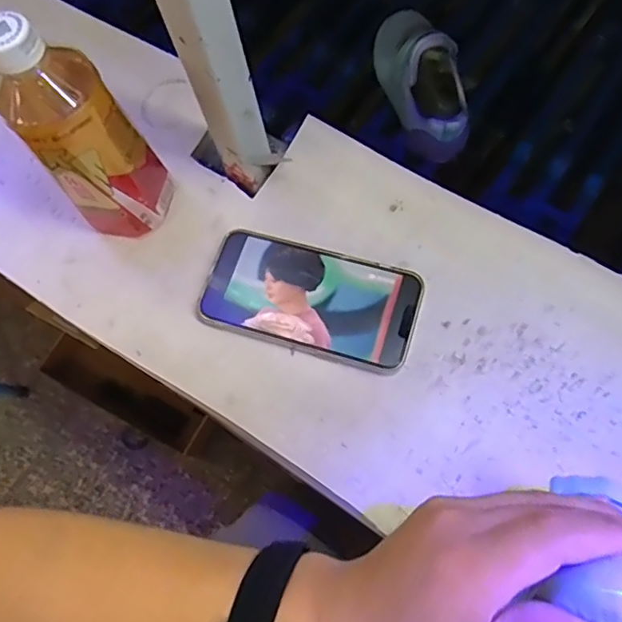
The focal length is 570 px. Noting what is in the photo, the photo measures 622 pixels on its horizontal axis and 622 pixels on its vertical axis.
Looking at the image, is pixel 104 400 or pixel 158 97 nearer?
pixel 158 97

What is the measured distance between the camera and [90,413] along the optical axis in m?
1.192

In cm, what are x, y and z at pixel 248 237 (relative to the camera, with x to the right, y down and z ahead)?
(-5.0, -5.9, 45.7)

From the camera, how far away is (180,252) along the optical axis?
1.512ft

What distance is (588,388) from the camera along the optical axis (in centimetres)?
40.2

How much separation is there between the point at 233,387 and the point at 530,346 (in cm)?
22.1

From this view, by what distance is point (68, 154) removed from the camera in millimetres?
370

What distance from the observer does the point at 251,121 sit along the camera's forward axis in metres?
0.416

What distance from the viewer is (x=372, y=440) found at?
0.406m

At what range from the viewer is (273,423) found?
1.352ft

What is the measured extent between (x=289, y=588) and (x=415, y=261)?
26.0 centimetres

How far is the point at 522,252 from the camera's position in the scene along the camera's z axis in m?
0.438

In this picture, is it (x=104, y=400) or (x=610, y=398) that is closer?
(x=610, y=398)

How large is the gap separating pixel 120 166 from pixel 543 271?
1.051 ft

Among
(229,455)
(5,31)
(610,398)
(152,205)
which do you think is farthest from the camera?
(229,455)

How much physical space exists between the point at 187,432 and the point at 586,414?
0.890 metres

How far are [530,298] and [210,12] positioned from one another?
295mm

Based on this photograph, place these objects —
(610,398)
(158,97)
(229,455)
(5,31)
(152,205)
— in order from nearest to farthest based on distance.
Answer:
(5,31) < (610,398) < (152,205) < (158,97) < (229,455)

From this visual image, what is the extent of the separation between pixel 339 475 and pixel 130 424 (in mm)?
869

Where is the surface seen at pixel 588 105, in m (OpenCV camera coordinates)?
(0.277, -0.205, 0.560)

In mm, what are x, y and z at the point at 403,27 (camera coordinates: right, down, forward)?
(92, -281, 558)

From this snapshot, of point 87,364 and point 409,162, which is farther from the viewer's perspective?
point 87,364

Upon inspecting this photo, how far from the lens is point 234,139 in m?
0.422
